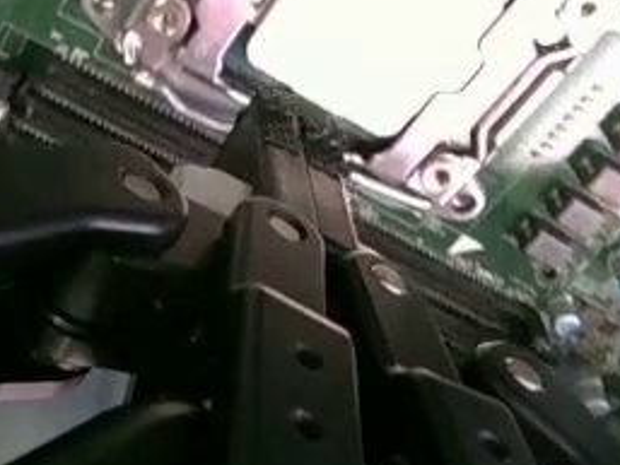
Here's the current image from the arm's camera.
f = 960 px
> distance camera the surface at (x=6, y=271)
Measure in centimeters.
The camera is 9.5 centimeters from the surface at (x=6, y=271).
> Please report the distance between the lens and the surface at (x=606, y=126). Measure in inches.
The camera is 8.6 inches from the surface at (x=606, y=126).
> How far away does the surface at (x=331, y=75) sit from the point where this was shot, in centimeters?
Roughly 19.8 centimeters.
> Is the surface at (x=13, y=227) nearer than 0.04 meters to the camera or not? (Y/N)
N.
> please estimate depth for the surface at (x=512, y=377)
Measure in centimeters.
Looks like 12.0 centimeters.
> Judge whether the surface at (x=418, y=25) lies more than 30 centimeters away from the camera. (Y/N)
N.
